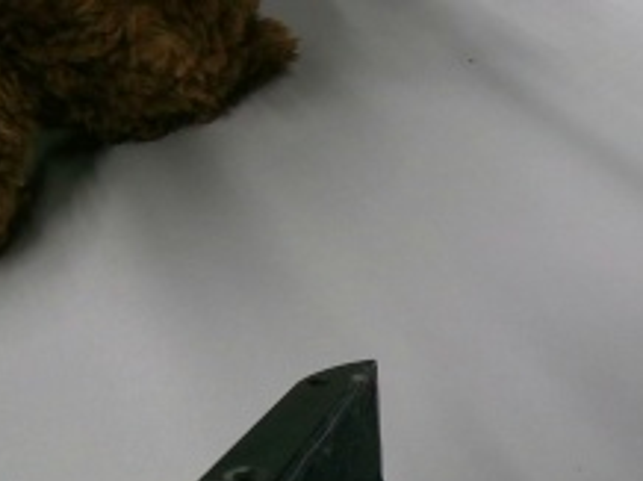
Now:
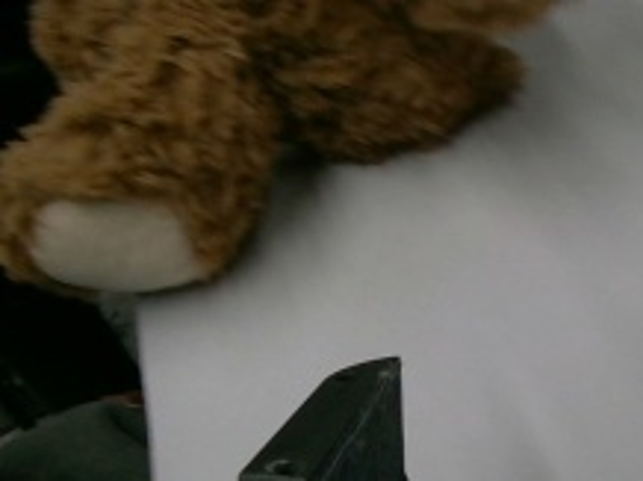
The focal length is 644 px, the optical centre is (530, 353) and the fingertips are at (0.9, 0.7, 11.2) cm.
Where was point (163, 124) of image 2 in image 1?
out of view
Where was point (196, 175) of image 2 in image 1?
out of view
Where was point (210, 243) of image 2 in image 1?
out of view
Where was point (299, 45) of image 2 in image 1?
[38, 19]
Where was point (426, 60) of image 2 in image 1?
[179, 29]
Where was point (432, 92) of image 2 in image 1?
[193, 61]
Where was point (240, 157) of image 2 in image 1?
out of view
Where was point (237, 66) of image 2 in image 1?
out of view
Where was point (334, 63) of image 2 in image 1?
[81, 36]
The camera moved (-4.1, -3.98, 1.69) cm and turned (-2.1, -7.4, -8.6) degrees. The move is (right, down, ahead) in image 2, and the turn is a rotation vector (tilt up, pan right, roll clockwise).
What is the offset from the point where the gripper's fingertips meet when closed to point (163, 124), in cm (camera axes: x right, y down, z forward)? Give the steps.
Match in image 1: out of view, so can't triangulate
Estimated depth ~ 19.2 cm
Right of the camera = (x - centre x) * depth / focal length = (163 - 530) * 19.2 / 644 = -10.9 cm
Down from the camera = (y - centre y) * depth / focal length = (124 - 353) * 19.2 / 644 = -6.8 cm
Offset = (right, down, depth) - fingertips = (-10.9, -6.8, 19.2) - (0.9, 0.7, 11.2) = (-11.8, -7.5, 8.0) cm
Would closing now pinch that exact spot? no
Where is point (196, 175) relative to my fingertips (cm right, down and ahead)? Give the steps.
Match in image 1: out of view, so can't triangulate
Estimated depth ~ 19.8 cm
Right of the camera = (x - centre x) * depth / focal length = (196 - 530) * 19.8 / 644 = -10.3 cm
Down from the camera = (y - centre y) * depth / focal length = (175 - 353) * 19.8 / 644 = -5.5 cm
Offset = (right, down, depth) - fingertips = (-10.3, -5.5, 19.8) - (0.9, 0.7, 11.2) = (-11.2, -6.2, 8.6) cm
Would closing now pinch that exact spot? no
